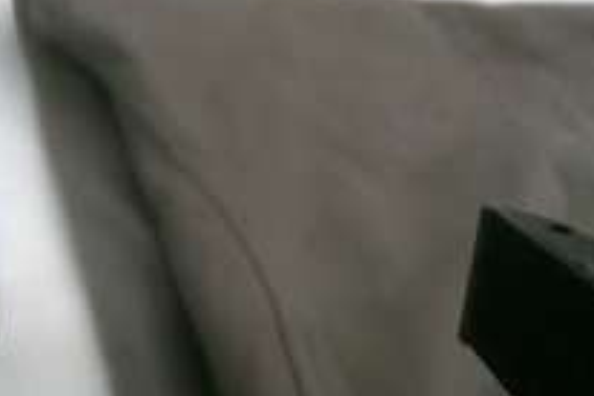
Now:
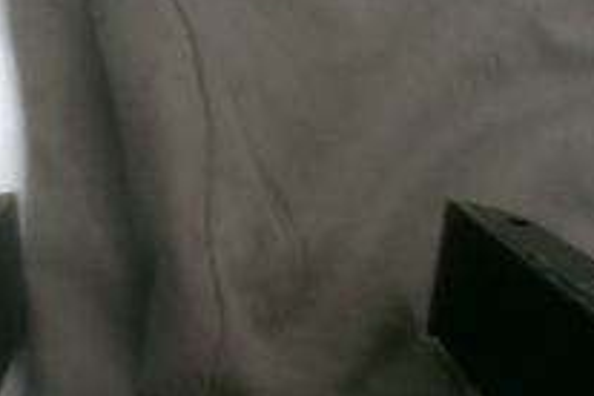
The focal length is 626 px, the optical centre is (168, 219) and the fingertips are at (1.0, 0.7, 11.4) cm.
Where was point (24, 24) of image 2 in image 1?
[95, 263]
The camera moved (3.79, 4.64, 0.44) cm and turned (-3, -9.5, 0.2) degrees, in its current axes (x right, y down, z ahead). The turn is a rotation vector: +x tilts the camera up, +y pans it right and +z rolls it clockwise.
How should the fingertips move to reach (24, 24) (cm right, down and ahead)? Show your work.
Match in image 1: (95, 263)
Lens distortion: small
Corrected for the turn = (95, 263) rotated by (3, 9.5, -0.2) degrees = (199, 230)
Disparity in y = 230 - 24 = 206 px
Pixels from centre = 230 - 219 = 11 px
Depth = (focal length * move down - pixels from centre * move ahead) / disparity = (626 * 4.64 - 11 * 0.44) / 206 = (2904.64 - 4.84) / 206 = 2899.8 / 206 = 14.1 cm
Right of the camera = (x - centre x) * depth / focal length = (24 - 168) * 14.1 / 626 = -3.2 cm
Down from the camera = (y - centre y) * depth / focal length = (24 - 219) * 14.1 / 626 = -4.4 cm
From the fingertips = (right, down, depth) - fingertips = (-3.2, -4.4, 14.1) - (1.0, 0.7, 11.4) = (-4.2, -5.1, 2.7) cm
Between the fingers? no
